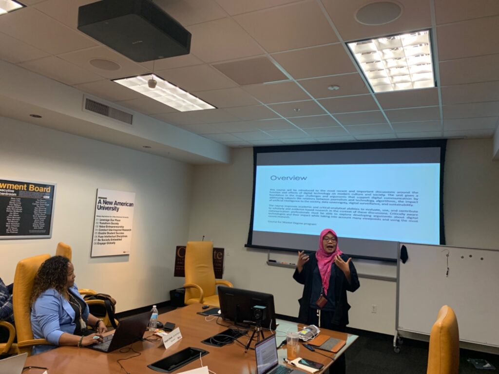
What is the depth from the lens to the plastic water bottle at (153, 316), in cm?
259.3
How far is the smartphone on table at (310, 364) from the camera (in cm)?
207.2
